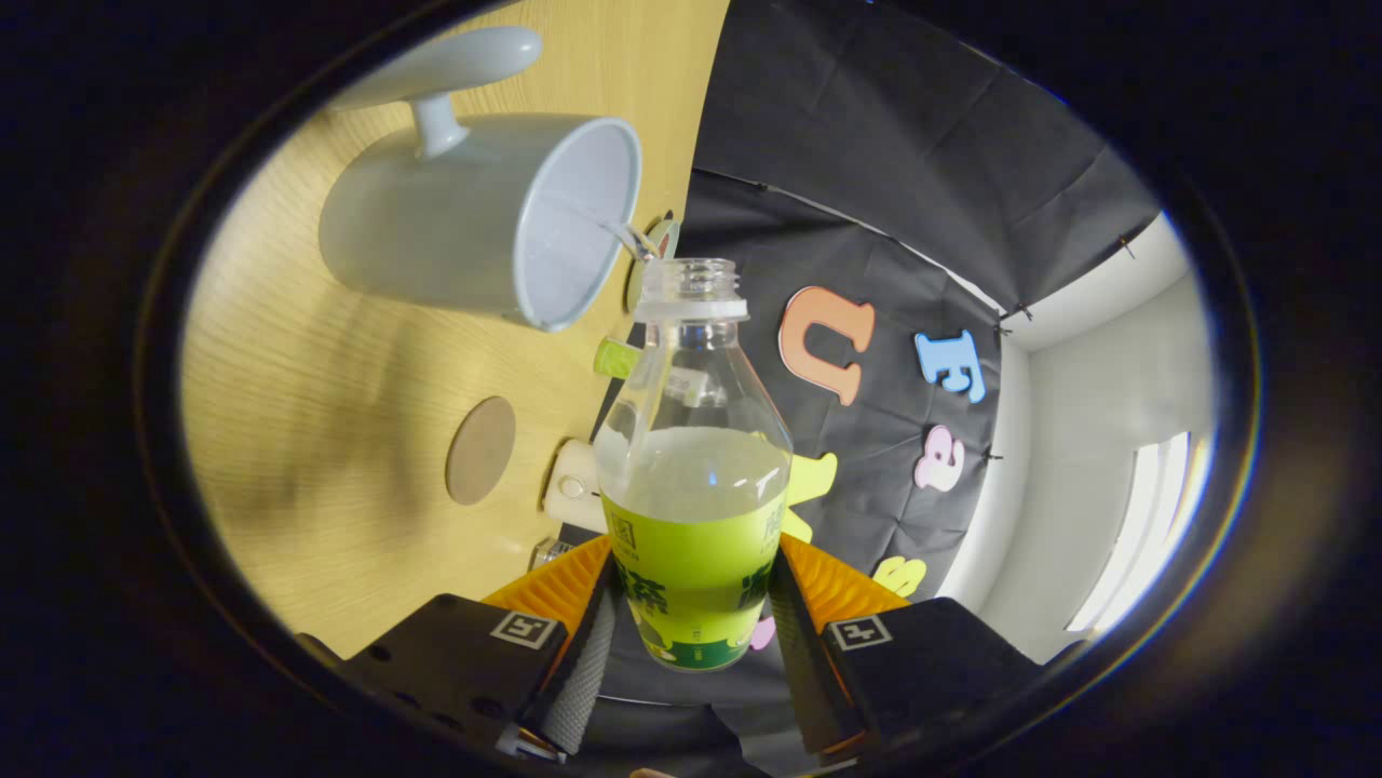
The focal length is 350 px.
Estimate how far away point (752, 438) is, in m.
0.091
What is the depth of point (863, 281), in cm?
90.7
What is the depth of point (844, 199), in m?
0.827
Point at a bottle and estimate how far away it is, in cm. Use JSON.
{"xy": [693, 444], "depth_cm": 8.8}
